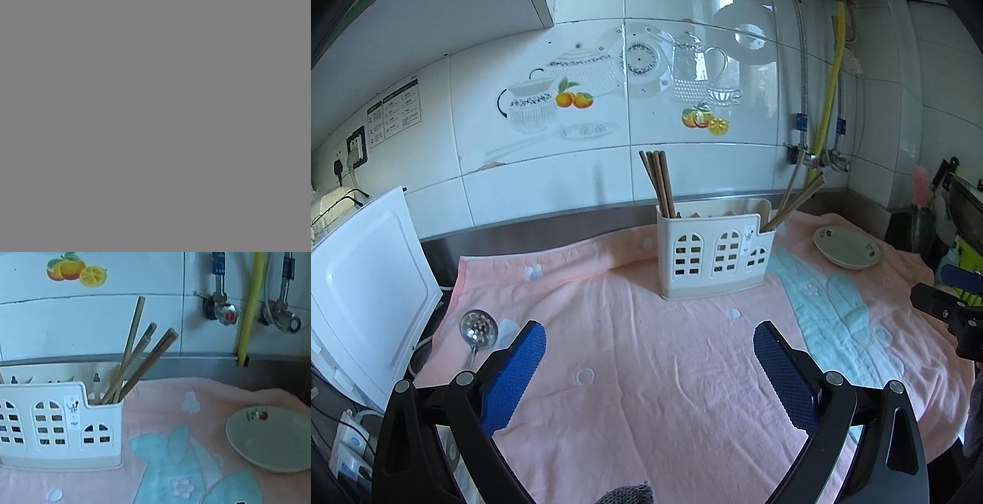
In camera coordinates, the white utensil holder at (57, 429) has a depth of 372 millimeters.
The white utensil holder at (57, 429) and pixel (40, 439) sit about 30 millimeters from each other.
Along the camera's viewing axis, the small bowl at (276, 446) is 473 millimeters out.
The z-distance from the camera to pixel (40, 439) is 375 millimeters.
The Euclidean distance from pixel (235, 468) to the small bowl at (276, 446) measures 99 millimeters.
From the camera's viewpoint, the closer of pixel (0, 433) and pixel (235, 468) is pixel (0, 433).
